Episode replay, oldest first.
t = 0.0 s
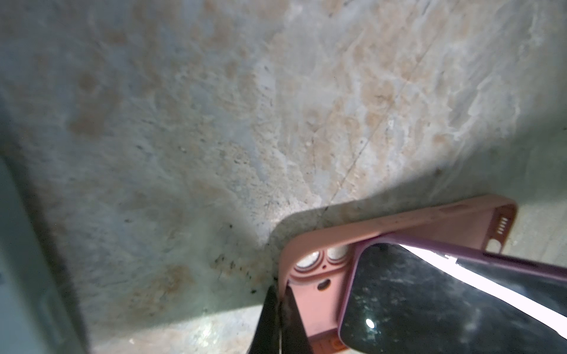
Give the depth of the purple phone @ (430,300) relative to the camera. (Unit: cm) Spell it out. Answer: nine centimetres
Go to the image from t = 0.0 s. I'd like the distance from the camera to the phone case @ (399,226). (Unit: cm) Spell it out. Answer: nine centimetres
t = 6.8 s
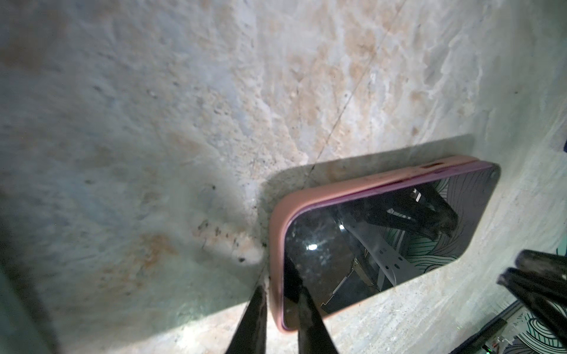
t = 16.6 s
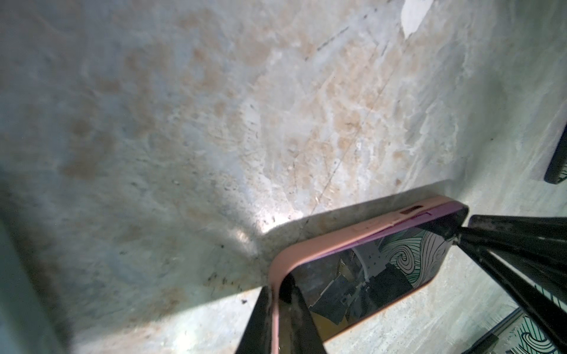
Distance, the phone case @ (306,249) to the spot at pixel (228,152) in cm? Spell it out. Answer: six centimetres
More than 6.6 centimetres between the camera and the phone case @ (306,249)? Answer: yep
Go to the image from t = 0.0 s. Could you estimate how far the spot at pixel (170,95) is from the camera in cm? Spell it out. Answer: six centimetres
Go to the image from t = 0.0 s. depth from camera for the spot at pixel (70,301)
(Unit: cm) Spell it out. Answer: seven centimetres
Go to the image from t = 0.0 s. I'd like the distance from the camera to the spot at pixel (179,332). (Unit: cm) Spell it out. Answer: nine centimetres
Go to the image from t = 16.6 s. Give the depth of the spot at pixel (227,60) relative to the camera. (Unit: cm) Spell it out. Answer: seven centimetres
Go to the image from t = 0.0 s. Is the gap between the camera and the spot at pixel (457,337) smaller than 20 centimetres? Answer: yep
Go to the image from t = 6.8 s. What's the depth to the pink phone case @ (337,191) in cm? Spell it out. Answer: eight centimetres
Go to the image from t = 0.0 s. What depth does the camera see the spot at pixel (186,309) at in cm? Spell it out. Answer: eight centimetres
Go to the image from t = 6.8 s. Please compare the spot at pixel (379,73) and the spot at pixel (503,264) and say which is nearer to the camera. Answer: the spot at pixel (379,73)
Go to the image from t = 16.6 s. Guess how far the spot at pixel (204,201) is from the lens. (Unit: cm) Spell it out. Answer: eight centimetres
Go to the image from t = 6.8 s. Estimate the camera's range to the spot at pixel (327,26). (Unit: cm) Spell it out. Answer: seven centimetres
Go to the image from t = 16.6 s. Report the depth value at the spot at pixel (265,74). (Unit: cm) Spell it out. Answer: seven centimetres
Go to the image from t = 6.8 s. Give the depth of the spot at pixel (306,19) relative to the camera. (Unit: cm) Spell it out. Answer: seven centimetres
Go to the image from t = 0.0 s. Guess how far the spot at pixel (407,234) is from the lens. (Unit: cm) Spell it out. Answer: ten centimetres
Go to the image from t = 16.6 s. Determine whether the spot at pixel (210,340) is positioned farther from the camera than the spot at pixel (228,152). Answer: yep
